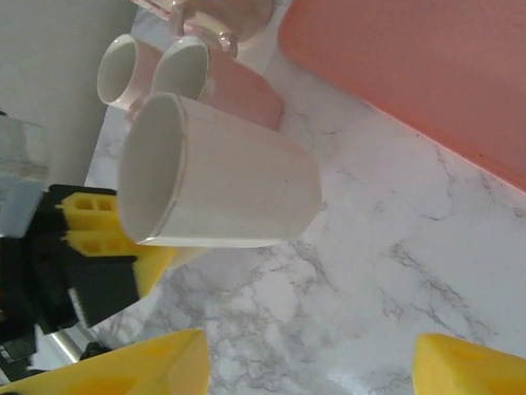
Under the rule 'ignore the pink mugs at pixel (233, 94) unless it is the farther of it and the white mug at pixel (224, 183) from the lens', is the pink mugs at pixel (233, 94) ignored? -> no
Would the pink mugs at pixel (233, 94) need a longer hook than the white mug at pixel (224, 183) to pull it in to the camera? -> yes
